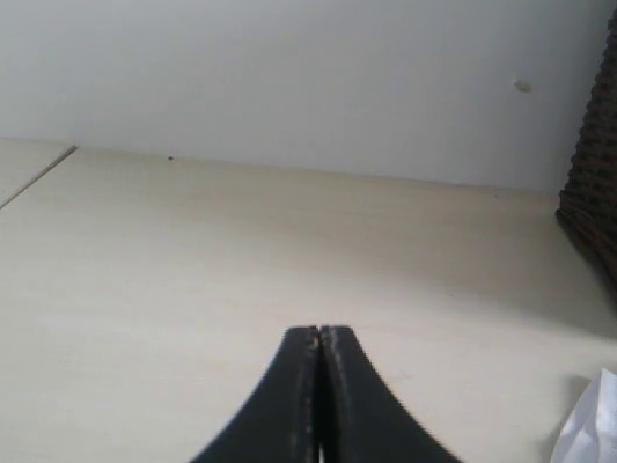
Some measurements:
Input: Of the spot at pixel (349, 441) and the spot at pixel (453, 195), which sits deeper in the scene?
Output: The spot at pixel (453, 195)
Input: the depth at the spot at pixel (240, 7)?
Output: Around 0.617 meters
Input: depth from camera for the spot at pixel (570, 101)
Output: Around 0.621 meters
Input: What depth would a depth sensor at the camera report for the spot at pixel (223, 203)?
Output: Around 0.623 meters
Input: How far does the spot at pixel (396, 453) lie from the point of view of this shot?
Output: Around 0.072 meters
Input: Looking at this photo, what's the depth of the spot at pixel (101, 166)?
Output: Around 0.691 meters
